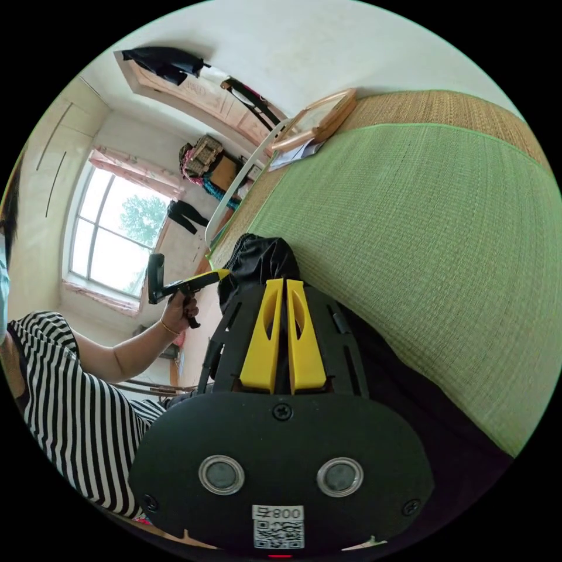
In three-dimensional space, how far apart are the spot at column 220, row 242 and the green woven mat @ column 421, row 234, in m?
0.851 meters
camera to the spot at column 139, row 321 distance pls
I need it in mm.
2762 millimeters
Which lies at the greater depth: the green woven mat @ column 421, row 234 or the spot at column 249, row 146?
the spot at column 249, row 146
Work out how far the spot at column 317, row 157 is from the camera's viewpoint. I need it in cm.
45.9 centimeters
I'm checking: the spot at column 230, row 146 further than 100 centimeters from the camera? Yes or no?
yes
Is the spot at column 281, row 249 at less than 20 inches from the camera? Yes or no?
yes
